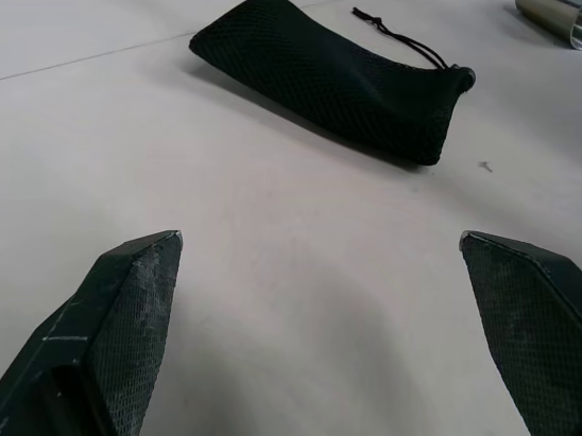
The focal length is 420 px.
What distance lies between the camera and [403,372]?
0.422 ft

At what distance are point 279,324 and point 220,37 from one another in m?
0.171

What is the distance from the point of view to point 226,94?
0.232 m

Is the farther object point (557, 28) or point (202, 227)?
point (557, 28)

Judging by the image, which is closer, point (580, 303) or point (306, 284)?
point (580, 303)

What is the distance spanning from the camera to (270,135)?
0.211 metres

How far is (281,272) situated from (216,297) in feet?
0.084

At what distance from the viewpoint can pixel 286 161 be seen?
199 mm

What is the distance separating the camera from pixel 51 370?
55 mm

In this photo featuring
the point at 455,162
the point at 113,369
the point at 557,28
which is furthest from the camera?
the point at 557,28

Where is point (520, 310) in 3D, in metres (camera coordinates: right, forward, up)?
(0.042, 0.077, -0.017)

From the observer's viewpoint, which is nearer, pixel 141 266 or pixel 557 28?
pixel 141 266

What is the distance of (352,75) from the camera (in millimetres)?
225

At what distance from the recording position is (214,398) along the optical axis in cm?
11.5

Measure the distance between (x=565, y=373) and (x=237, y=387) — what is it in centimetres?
8.3

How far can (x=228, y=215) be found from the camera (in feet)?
0.551

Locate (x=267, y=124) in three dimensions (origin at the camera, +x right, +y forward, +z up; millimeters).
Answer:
(-13, 218, 48)

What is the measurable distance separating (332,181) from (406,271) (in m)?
0.056

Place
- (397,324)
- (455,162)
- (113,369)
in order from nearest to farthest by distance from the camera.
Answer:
(113,369) → (397,324) → (455,162)

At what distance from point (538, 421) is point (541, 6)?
41.4 cm

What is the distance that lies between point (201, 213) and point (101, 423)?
10.9 cm

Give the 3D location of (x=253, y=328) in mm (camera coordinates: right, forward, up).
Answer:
(-12, 134, -35)

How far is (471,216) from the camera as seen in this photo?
188 millimetres
